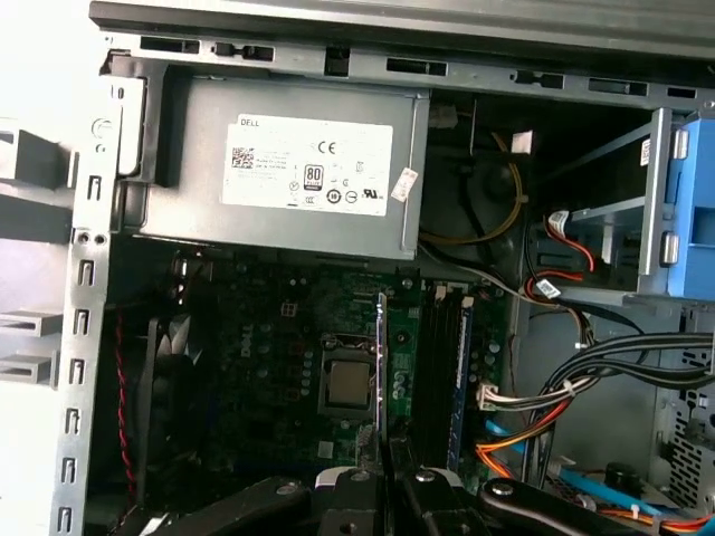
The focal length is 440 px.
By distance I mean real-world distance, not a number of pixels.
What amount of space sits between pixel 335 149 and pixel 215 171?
58 millimetres

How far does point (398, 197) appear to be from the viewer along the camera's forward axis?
8.18 inches

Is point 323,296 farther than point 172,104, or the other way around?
point 323,296

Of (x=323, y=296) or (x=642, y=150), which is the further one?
(x=323, y=296)

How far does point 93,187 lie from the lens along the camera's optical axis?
195mm

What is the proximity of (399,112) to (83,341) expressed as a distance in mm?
177

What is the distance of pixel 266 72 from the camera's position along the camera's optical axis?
0.659ft

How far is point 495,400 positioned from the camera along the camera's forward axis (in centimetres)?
32.0

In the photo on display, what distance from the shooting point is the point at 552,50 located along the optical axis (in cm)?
19.1

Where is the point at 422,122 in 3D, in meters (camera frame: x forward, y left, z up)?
(0.208, -0.031, 0.071)

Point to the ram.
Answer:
(382, 370)

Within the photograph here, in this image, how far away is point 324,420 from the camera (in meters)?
0.350

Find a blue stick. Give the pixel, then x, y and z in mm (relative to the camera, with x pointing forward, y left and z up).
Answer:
(458, 385), at (328, -76, -83)

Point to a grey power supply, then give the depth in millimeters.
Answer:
(296, 168), 208 millimeters

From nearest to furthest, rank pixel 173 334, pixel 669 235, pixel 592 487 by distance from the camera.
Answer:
pixel 669 235, pixel 173 334, pixel 592 487

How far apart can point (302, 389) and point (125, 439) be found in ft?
0.526

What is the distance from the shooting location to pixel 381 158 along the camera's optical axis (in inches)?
8.18

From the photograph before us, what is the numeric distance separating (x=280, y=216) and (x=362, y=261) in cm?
15.3

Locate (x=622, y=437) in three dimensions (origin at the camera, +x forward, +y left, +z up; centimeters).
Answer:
(37.2, -22.6, -13.9)

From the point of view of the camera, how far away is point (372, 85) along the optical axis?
0.206 meters
